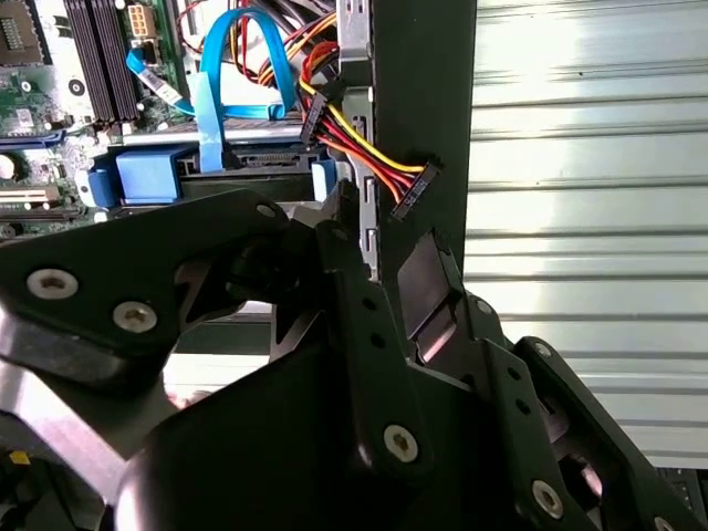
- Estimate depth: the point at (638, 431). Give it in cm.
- The point at (638, 431) sits about 43 cm away.
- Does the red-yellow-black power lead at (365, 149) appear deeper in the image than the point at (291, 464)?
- Yep
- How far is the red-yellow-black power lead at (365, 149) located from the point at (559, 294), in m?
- About 0.28 m, straight-line.
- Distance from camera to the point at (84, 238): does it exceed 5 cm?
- Yep
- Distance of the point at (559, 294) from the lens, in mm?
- About 375 mm from the camera.
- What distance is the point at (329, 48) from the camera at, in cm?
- Its depth is about 18 cm.
